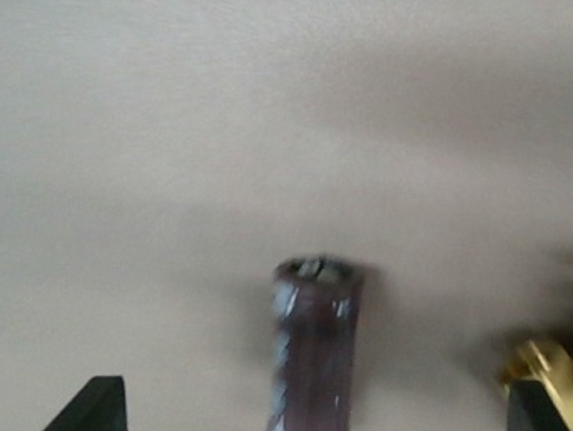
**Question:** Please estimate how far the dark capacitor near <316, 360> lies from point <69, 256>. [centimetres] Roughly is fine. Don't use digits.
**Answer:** ten centimetres

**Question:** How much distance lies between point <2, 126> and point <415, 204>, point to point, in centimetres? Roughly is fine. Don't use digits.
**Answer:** fifteen centimetres

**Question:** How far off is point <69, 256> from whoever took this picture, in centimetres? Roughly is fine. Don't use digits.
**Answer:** twenty-four centimetres

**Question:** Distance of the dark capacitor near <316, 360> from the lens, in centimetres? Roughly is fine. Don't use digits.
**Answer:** twenty-one centimetres

